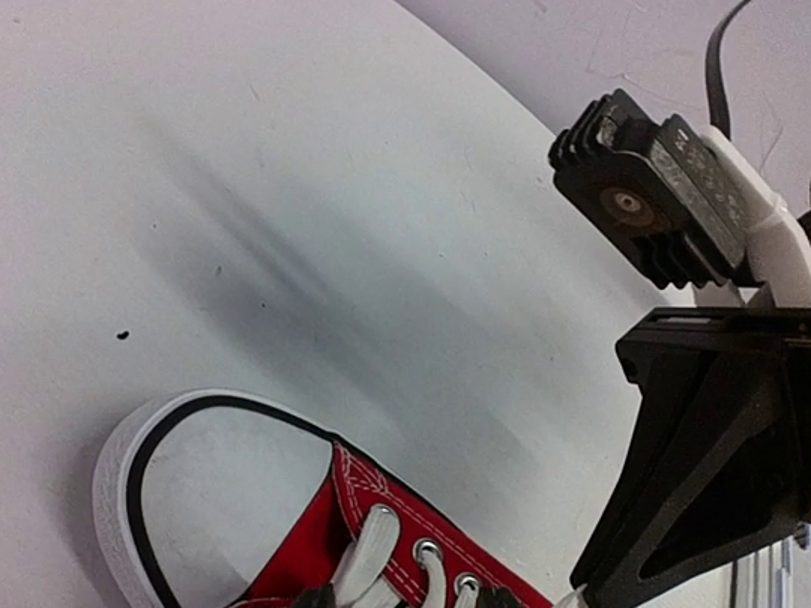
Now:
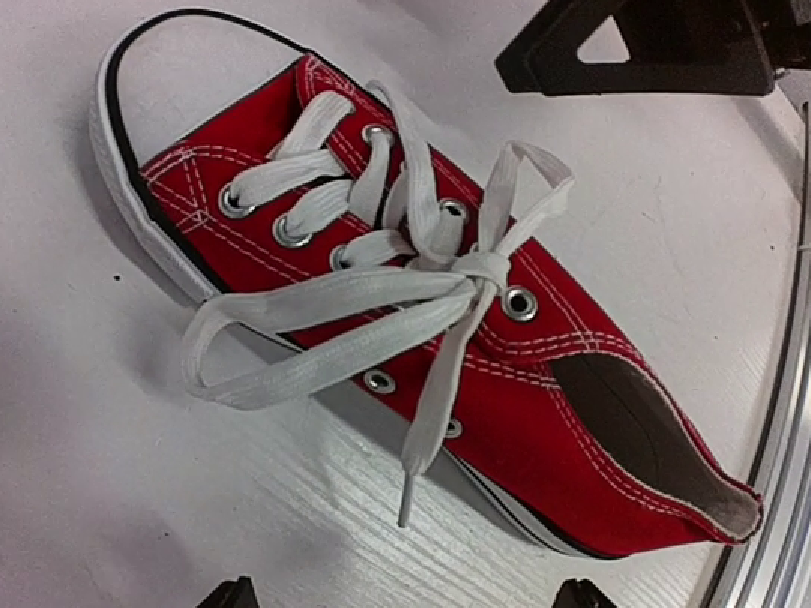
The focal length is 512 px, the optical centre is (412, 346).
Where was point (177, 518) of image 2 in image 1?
out of view
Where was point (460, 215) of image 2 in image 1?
out of view
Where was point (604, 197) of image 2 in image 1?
[581, 493]
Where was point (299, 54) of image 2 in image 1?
[329, 448]
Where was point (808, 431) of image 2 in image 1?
out of view
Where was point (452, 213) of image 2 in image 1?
out of view
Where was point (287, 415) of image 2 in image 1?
out of view
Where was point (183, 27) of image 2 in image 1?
[208, 434]
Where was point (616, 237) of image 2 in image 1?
hidden
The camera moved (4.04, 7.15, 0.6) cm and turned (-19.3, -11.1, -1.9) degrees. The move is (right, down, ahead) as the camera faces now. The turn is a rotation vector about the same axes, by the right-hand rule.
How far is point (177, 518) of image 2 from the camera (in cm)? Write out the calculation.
Same point in image 1: out of view, so can't triangulate
Depth ≈ 13.5 cm
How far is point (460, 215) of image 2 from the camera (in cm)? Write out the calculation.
Same point in image 1: out of view, so can't triangulate
Depth ≈ 13.4 cm
